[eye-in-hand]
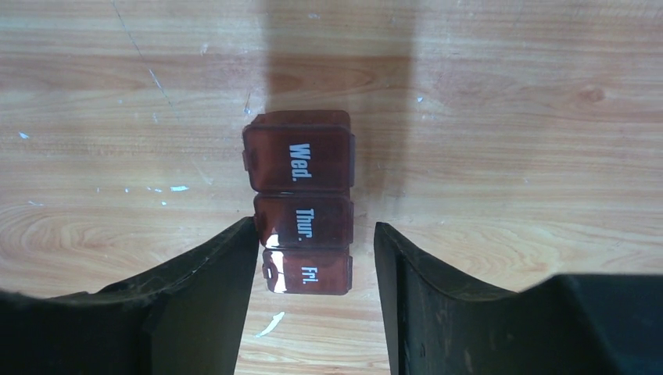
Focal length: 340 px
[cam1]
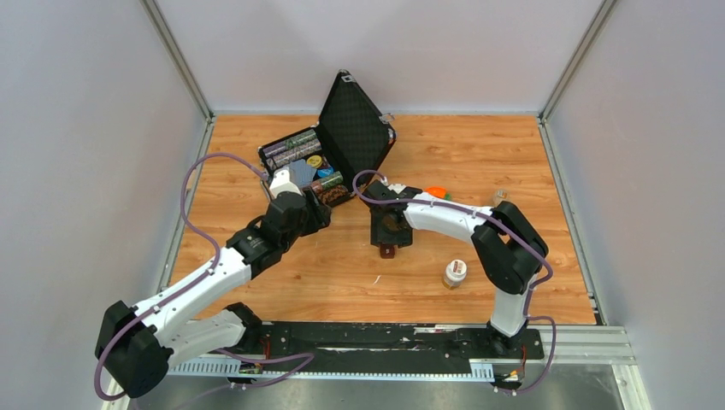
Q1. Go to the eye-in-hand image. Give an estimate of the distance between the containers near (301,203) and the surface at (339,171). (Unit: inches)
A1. Approx. 0.8 in

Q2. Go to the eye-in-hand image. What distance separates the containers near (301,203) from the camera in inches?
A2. Approx. 4.9 in

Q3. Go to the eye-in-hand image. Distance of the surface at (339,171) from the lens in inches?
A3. Approx. 4.6 in

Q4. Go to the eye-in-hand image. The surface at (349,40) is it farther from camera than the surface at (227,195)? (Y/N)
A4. N

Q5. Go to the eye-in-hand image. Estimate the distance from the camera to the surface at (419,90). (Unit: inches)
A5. Approx. 5.0 in

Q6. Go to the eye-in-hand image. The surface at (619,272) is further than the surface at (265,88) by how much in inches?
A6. Approx. 1.6 in

